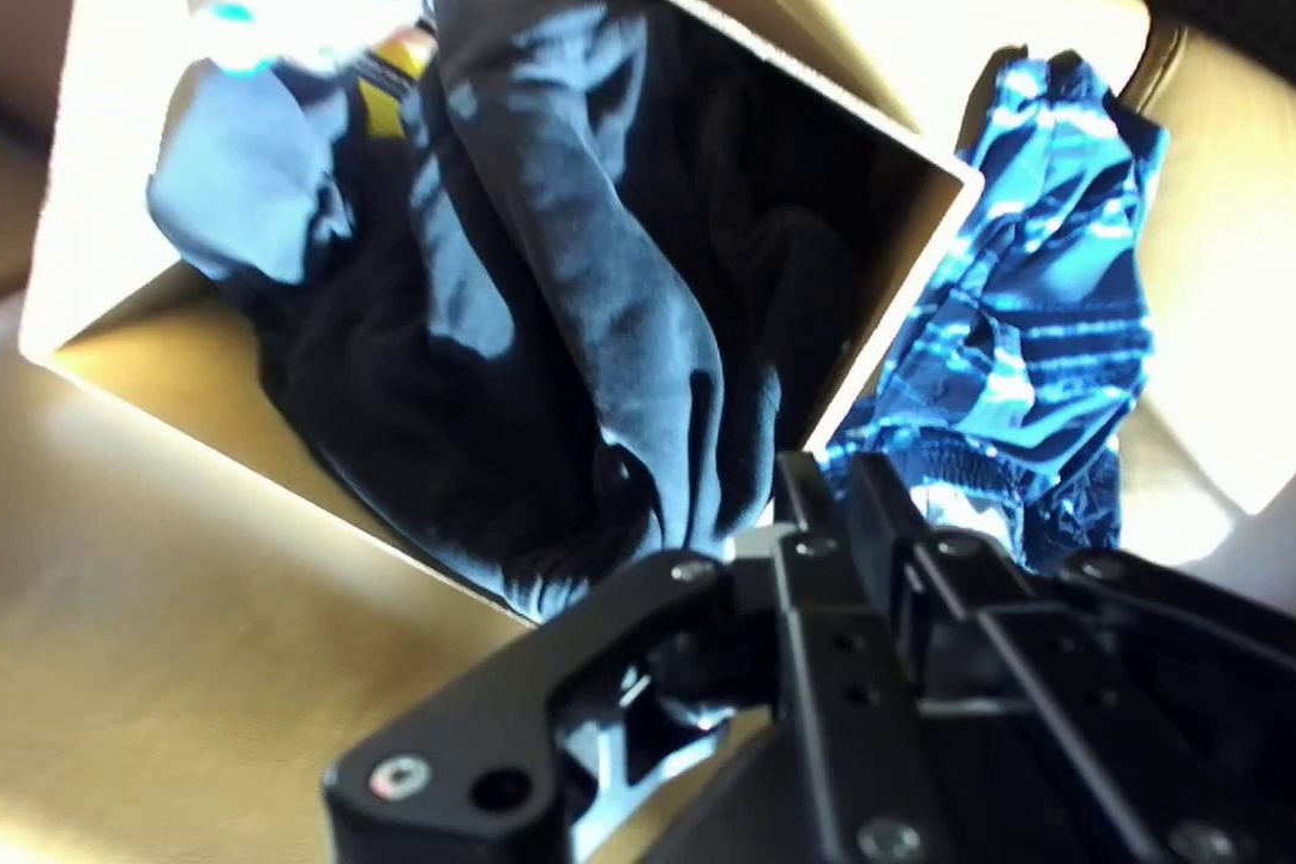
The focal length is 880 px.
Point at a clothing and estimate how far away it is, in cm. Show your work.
Position in the image: (1001, 403)
Opposite edges: (964, 510), (1144, 120)
Size in the image = sqrt((1144 - 964)**2 + (510 - 120)**2) = 430 px
True size ~ 30.9 cm
Depth = focal length * true size / size in the image = 880 * 30.9 / 430 = 63.2 cm
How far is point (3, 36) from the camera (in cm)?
65.4
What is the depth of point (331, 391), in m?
0.512
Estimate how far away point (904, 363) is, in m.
0.638
